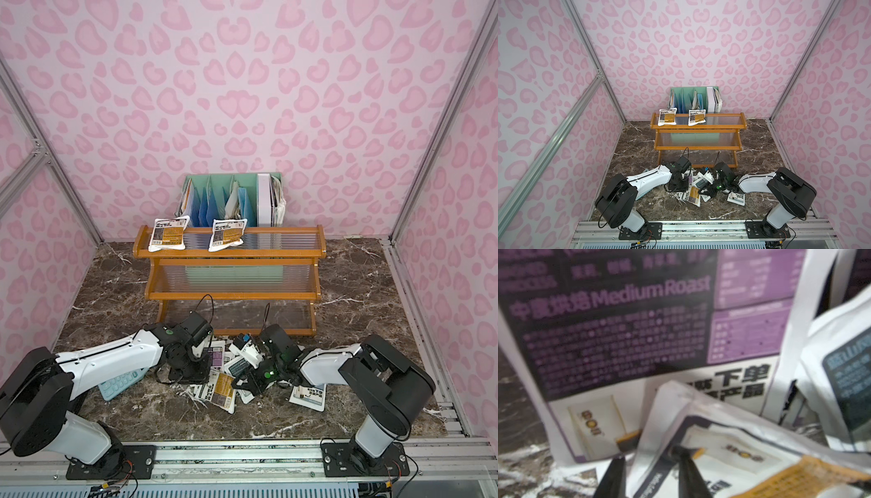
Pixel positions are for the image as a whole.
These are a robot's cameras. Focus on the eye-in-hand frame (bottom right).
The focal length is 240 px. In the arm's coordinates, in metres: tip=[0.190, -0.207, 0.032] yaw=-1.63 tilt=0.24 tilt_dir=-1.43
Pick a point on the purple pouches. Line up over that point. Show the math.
Purple pouches: pixel (614, 274)
Where the gripper would land: (650, 463)
Error right in the picture ≈ -0.010 m
Error up in the picture ≈ 0.075 m
Picture right, in the arm's axes = (cos(yaw), sin(yaw)) = (cos(-1.63), sin(-1.63)) = (-0.059, -0.998)
Picture up, in the arm's axes = (-sin(yaw), cos(yaw)) = (0.998, -0.059)
Move = error right × picture right + error up × picture up = -0.010 × (-0.059, -0.998) + 0.075 × (0.998, -0.059) = (0.075, 0.006) m
Goal = tip + move = (0.190, -0.207) + (0.075, 0.006) = (0.265, -0.201) m
Length of the move = √(0.075² + 0.006²) = 0.075 m
Lined up to begin with (within 0.02 m)? 0.075 ≥ 0.02, so no
